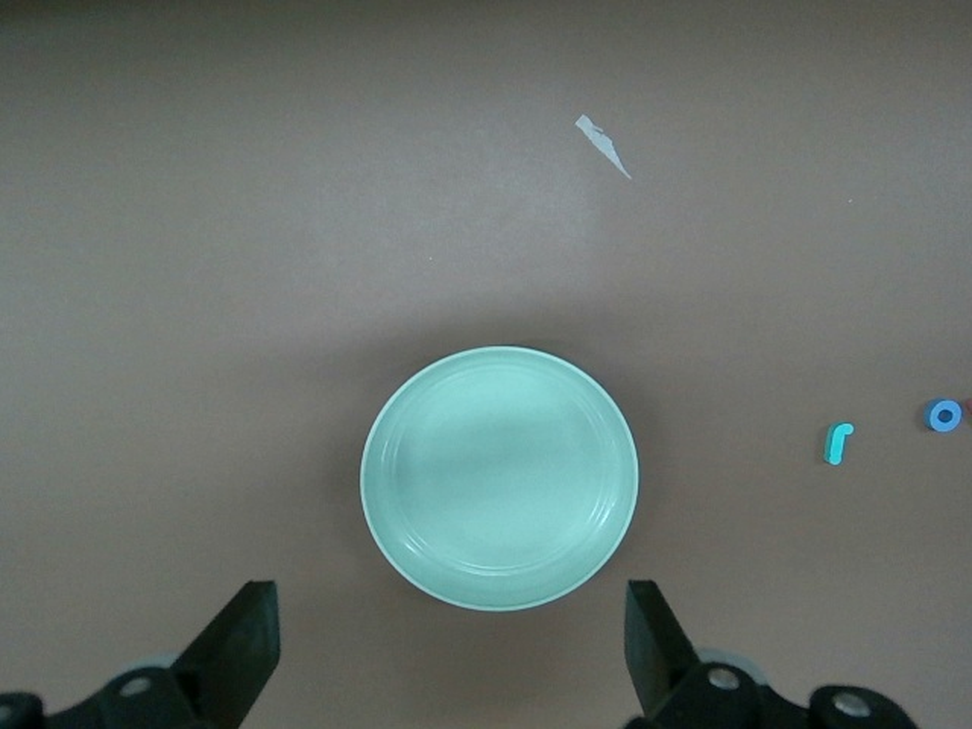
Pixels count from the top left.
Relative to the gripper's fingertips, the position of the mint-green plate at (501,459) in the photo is higher.
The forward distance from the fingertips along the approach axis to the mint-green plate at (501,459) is 0.273 meters.
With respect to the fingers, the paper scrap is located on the right.
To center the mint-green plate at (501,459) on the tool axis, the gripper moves 0.018 meters to the right and 0.028 meters down.
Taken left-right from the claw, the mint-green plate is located 0.018 meters to the right.
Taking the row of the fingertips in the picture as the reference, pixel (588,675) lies below it.
